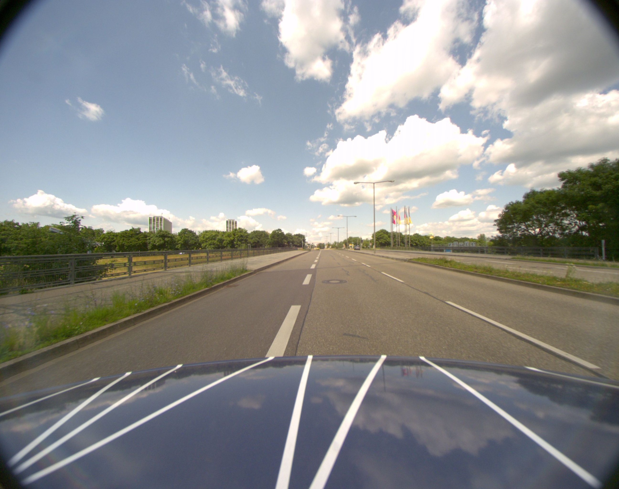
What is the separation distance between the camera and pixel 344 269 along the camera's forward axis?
13.6 meters

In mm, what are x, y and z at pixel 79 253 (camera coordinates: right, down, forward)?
(-10641, 293, 10005)

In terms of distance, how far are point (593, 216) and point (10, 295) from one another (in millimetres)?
33367

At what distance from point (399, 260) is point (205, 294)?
1597 cm

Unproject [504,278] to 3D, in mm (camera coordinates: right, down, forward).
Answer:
(7279, 1167, 8143)

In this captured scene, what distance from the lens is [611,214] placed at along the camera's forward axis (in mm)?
16813

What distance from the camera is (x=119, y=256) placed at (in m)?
9.09

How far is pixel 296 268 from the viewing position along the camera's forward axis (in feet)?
51.7

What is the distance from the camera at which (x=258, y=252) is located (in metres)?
28.9

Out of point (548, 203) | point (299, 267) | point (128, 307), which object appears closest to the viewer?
point (128, 307)

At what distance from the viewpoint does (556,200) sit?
20.8 meters

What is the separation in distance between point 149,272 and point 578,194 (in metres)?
32.2

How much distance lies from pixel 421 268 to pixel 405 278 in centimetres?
401

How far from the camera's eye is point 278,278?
11.2 meters

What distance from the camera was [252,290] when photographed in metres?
8.30

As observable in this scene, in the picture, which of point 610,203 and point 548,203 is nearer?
point 610,203

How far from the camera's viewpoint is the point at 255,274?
1265 cm

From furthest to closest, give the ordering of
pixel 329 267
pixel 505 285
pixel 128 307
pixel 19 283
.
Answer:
1. pixel 329 267
2. pixel 505 285
3. pixel 19 283
4. pixel 128 307

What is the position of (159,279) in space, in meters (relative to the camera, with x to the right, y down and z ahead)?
(-6.74, 1.44, 9.68)

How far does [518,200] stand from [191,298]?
120 feet

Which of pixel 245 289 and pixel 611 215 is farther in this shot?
pixel 611 215

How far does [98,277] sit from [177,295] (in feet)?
21.8

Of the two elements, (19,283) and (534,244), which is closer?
(19,283)
